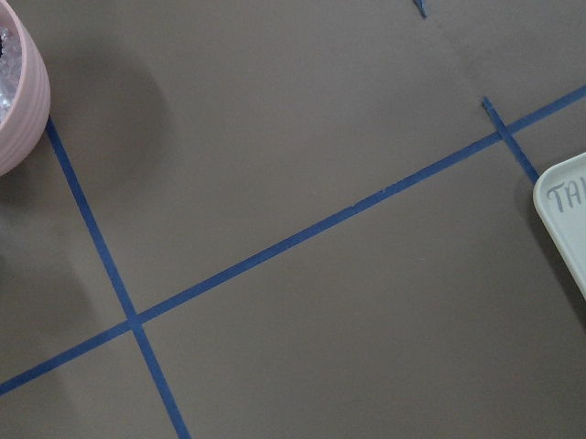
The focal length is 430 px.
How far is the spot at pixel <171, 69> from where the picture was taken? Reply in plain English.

The spot at pixel <171, 69> appears at a camera distance of 44.5 centimetres.

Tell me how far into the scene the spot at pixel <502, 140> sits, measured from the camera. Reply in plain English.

The estimated depth of the spot at pixel <502, 140> from the camera is 41.6 centimetres.

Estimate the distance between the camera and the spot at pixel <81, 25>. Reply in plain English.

The camera is separated from the spot at pixel <81, 25> by 45.9 centimetres.

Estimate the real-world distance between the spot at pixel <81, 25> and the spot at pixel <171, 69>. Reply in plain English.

A straight line from the spot at pixel <81, 25> to the spot at pixel <171, 69> would be 11.6 centimetres long.

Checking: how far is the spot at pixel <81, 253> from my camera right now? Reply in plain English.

The spot at pixel <81, 253> is at a depth of 41.4 centimetres.

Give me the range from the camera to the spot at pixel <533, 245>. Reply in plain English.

The distance between the lens and the spot at pixel <533, 245> is 39.6 centimetres.

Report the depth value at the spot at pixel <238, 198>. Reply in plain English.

The camera sees the spot at pixel <238, 198> at a depth of 41.7 centimetres.

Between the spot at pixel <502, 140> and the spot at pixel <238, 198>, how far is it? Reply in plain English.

The vector from the spot at pixel <238, 198> to the spot at pixel <502, 140> has a length of 26.4 centimetres.

